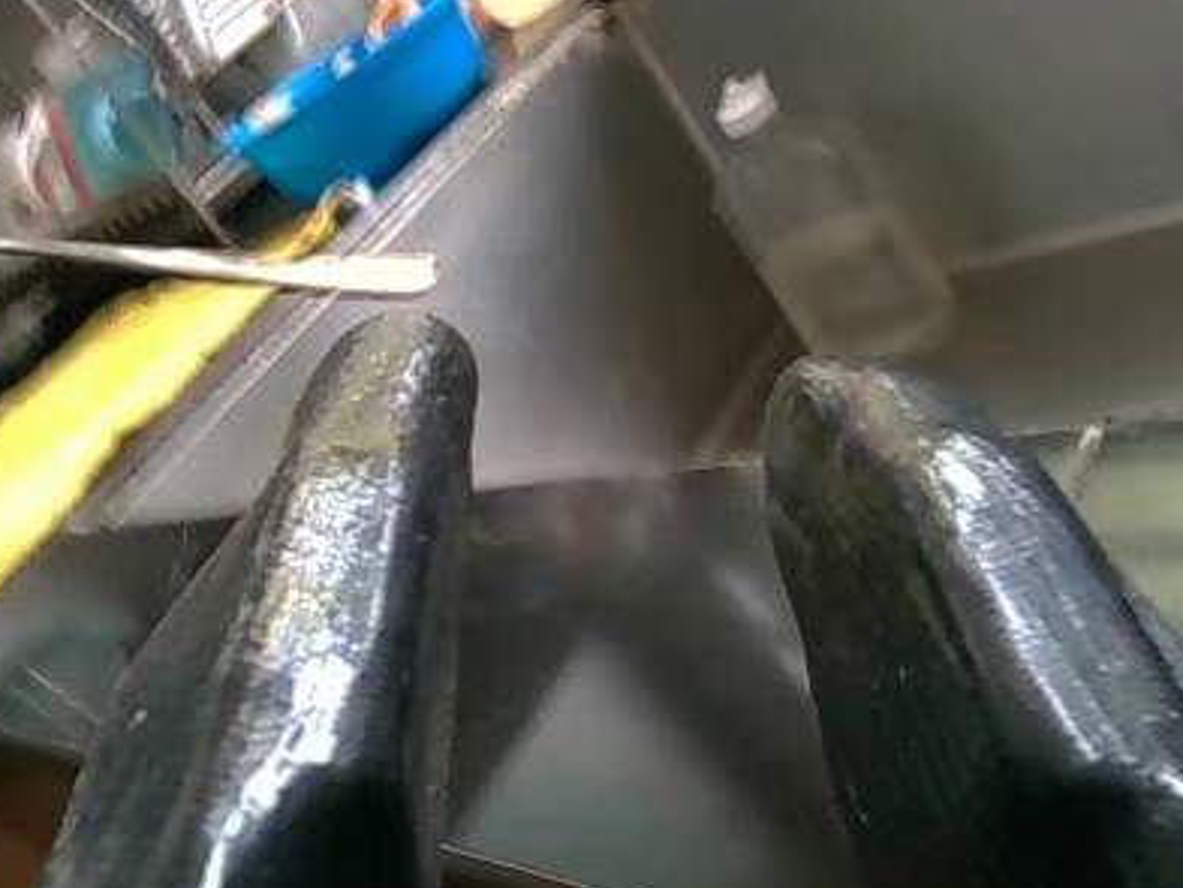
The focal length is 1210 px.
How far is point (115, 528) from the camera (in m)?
0.43
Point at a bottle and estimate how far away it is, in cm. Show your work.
Pixel: (838, 251)
Edges: (731, 78), (902, 352)
Size in pixels = sqrt((902 - 731)**2 + (352 - 78)**2) = 323 px
Real size ~ 16.2 cm
Depth = focal length * real size / size in pixels = 1210 * 16.2 / 323 = 60.7 cm
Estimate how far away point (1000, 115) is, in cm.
57.7
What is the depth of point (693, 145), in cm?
67.7
